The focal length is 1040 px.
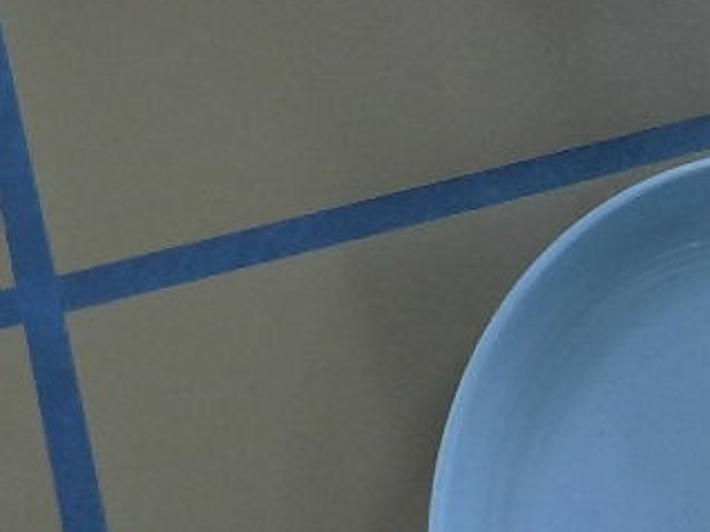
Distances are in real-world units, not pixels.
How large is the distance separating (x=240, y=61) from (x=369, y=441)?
4.20 inches

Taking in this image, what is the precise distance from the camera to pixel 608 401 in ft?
0.871

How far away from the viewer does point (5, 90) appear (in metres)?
0.270

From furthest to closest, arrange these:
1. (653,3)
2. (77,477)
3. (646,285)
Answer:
(653,3) → (646,285) → (77,477)

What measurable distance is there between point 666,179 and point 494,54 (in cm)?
6.2

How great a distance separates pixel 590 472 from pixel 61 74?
170 mm

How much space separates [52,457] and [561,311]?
12.8 cm

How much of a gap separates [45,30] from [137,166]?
0.046m

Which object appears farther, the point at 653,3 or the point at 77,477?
the point at 653,3

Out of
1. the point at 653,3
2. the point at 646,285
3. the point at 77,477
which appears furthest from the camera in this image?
the point at 653,3

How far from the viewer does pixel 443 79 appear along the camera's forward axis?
0.937ft

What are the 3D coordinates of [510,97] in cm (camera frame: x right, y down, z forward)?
(4.3, -4.7, 28.7)

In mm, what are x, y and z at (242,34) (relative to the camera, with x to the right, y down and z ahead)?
(-31, -63, 281)

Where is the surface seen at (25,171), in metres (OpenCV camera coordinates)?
(-0.085, -0.025, 0.265)

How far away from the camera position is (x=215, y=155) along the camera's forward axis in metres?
0.272

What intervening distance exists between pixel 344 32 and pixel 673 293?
112 mm

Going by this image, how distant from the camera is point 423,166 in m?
0.279

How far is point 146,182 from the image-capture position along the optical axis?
0.268 m

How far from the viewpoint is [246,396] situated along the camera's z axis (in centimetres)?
25.9

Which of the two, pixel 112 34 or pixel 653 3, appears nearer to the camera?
pixel 112 34

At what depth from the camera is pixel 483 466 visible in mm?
249

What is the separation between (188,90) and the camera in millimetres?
276
